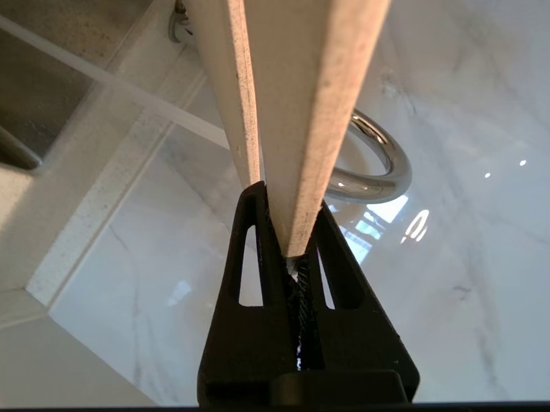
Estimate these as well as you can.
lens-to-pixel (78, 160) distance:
415 millimetres
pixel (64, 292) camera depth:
465 millimetres
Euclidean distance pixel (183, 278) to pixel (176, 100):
234 millimetres
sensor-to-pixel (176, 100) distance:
474 millimetres
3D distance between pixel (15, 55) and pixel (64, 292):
295 millimetres
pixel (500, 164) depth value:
460 millimetres
